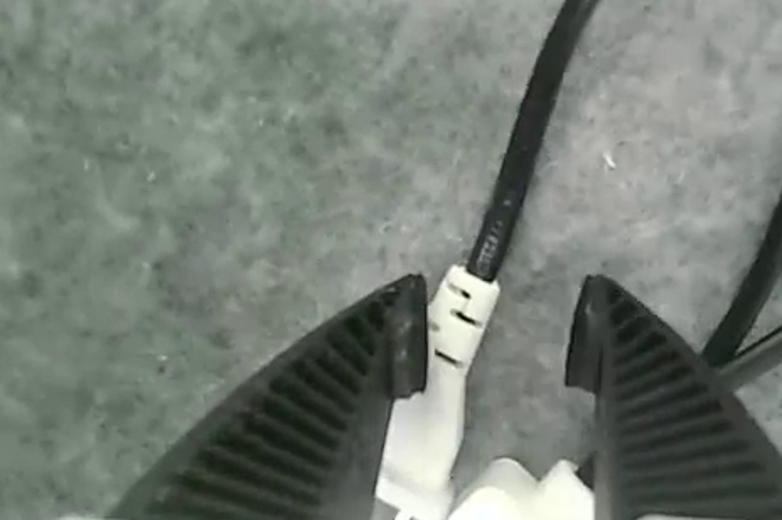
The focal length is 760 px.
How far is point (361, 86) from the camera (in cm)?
13.5
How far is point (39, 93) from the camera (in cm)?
13.3
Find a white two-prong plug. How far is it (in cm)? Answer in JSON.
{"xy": [439, 409], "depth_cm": 13.3}
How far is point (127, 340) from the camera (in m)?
0.143
